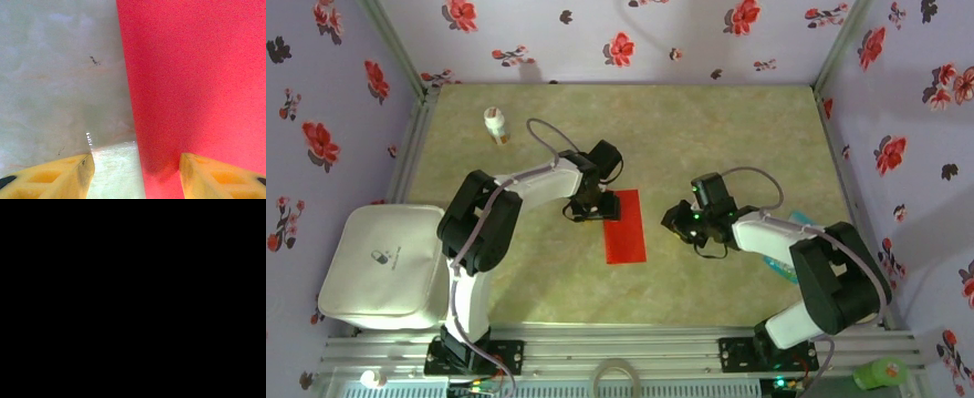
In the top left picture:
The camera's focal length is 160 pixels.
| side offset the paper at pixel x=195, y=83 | right by 3.1 cm |
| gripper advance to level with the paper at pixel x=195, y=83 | 0.9 cm |
